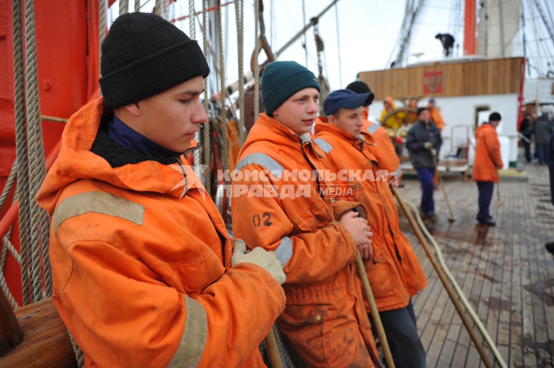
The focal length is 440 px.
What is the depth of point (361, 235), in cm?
163.0
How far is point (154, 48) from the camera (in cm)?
105.9
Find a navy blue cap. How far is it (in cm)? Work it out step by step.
Pixel: (343, 101)
Opposite edges: (323, 105), (369, 95)
Apparent span = √((369 − 323)² + (105 − 95)²) = 47 px
Actual span ≈ 23.5 cm
Depth = focal length × actual span / apparent span = 440 × 23.5 / 47 = 220.0 cm
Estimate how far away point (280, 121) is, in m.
1.714
